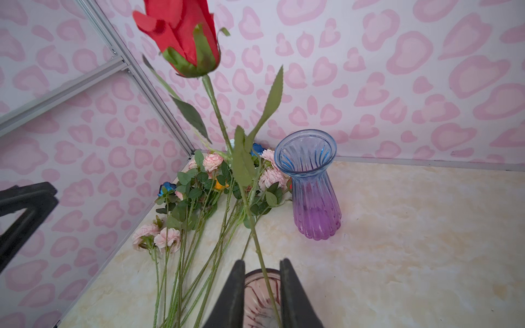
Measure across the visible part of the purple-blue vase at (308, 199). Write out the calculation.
True span ≈ 22.1 cm
Edges: (303, 129), (311, 238)
Span in the image = √((311 - 303)² + (238 - 129)²) = 109 px
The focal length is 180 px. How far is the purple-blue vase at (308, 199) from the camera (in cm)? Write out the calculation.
Distance from the camera = focal length · true span / span in the image = 180 · 22.1 / 109 = 36.5 cm
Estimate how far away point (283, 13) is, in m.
0.389
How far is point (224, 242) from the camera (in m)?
0.484
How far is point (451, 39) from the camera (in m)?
0.319
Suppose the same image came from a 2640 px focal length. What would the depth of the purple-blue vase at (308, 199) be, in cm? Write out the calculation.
Distance from the camera = focal length · true span / span in the image = 2640 · 22.1 / 109 = 535.3 cm
